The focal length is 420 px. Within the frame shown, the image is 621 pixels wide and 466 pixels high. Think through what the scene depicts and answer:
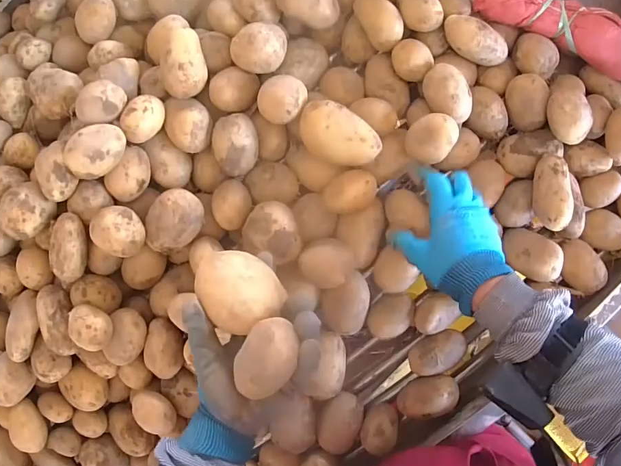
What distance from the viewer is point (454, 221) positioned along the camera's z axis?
372 mm

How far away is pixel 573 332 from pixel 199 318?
0.32 metres

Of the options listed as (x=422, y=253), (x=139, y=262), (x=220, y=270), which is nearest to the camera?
(x=220, y=270)

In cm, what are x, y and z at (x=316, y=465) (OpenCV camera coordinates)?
(0.6, 27.5, 44.6)

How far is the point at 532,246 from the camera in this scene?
1.387 feet

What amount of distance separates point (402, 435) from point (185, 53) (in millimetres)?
511

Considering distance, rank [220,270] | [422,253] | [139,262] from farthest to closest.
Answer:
[139,262]
[422,253]
[220,270]

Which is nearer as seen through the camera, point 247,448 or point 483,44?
point 247,448

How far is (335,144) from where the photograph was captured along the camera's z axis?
41.2 cm

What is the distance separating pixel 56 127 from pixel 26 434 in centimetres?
39.1

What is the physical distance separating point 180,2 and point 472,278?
448mm

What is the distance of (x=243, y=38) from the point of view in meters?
0.41

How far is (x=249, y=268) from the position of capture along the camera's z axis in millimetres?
355

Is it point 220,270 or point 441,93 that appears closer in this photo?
point 220,270

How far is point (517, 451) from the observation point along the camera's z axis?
0.37m

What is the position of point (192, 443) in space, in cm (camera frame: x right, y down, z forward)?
(-10.9, 18.8, 33.7)

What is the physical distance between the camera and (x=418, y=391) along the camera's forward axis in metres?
0.44

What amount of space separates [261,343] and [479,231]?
21.9 cm

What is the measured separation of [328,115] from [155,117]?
0.587 ft

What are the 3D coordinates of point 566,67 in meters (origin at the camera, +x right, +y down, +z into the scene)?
(0.340, -0.231, 0.460)

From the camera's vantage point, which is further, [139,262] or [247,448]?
[139,262]

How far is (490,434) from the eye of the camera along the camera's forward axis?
1.348 ft

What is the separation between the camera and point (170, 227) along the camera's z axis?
41.5 centimetres
